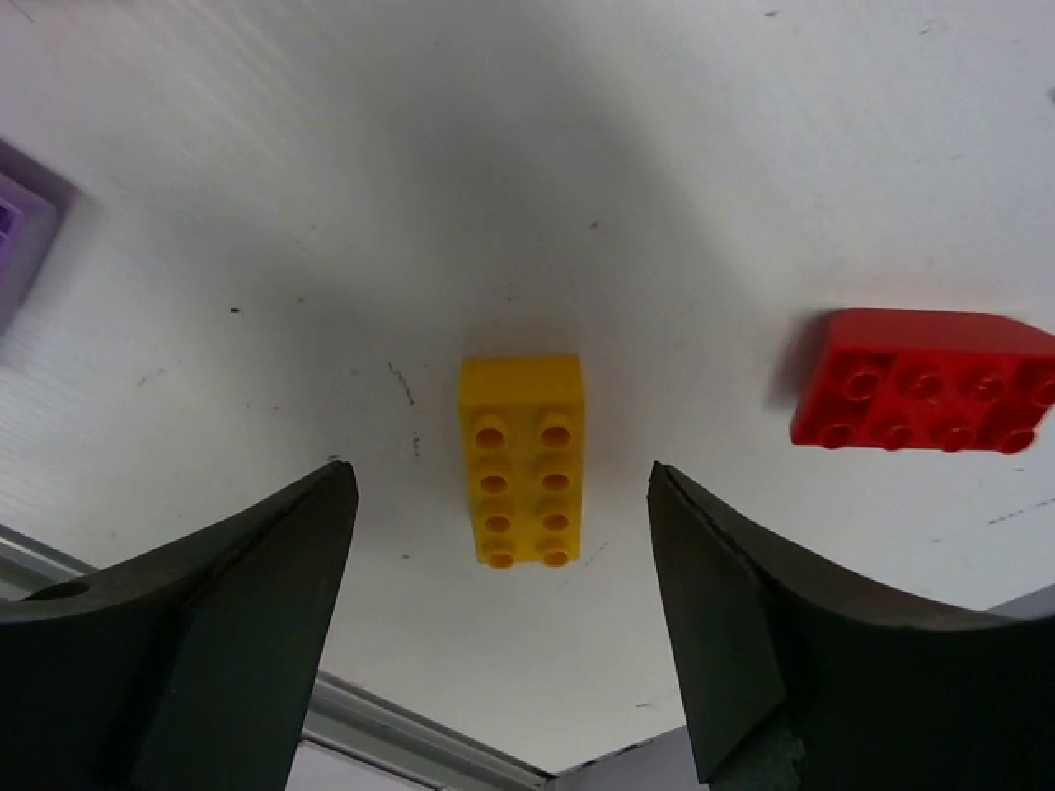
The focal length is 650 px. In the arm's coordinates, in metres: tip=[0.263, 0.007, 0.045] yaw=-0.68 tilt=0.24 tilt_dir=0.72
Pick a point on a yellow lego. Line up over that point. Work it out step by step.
Yellow lego: at (521, 407)
Spot straight below the gripper: (500, 439)
Error right in the picture ≈ 0.005 m
Error up in the picture ≈ 0.007 m
Picture right, in the arm's axes = (cos(yaw), sin(yaw)) = (cos(-0.68), sin(-0.68)) = (0.778, -0.629)
Picture up, in the arm's axes = (-sin(yaw), cos(yaw)) = (0.629, 0.778)
Move = error right × picture right + error up × picture up = 0.005 × (0.778, -0.629) + 0.007 × (0.629, 0.778) = (0.008, 0.002) m
New position = tip + move = (0.263, 0.007) + (0.008, 0.002) = (0.271, 0.009) m
Length of the move = √(0.008² + 0.002²) = 0.008 m
Lined up before the move (within 0.02 m)? 0.008 < 0.02, so yes
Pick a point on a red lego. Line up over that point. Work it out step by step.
Red lego: at (950, 383)
Spot straight below the gripper: (500, 439)
Error right in the picture ≈ 0.110 m
Error up in the picture ≈ 0.014 m
Picture right, in the arm's axes = (cos(yaw), sin(yaw)) = (cos(-0.68), sin(-0.68)) = (0.778, -0.629)
Picture up, in the arm's axes = (-sin(yaw), cos(yaw)) = (0.629, 0.778)
Move = error right × picture right + error up × picture up = 0.110 × (0.778, -0.629) + 0.014 × (0.629, 0.778) = (0.094, -0.058) m
New position = tip + move = (0.263, 0.007) + (0.094, -0.058) = (0.357, -0.051) m
Length of the move = √(0.094² + (-0.058)²) = 0.110 m
Lined up before the move (within 0.02 m)? 0.110 ≥ 0.02, so no
